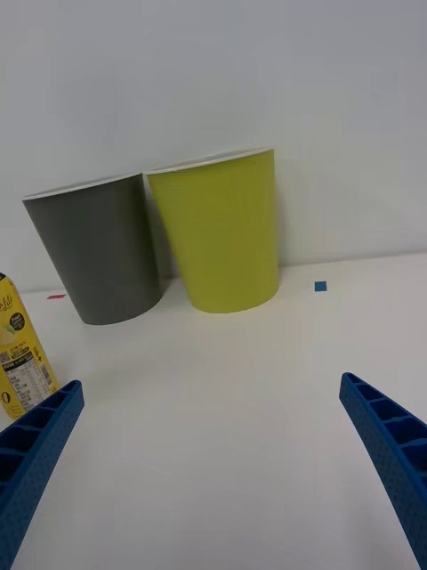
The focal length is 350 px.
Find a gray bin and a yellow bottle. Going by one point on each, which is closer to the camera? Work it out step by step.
Gray bin: at (100, 248), depth ≈ 54.0 cm
Yellow bottle: at (20, 356), depth ≈ 37.5 cm
Depths: 37.5 < 54.0
Closer to the camera: yellow bottle
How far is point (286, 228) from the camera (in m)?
0.67
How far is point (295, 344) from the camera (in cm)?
44.9
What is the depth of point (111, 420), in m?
0.38
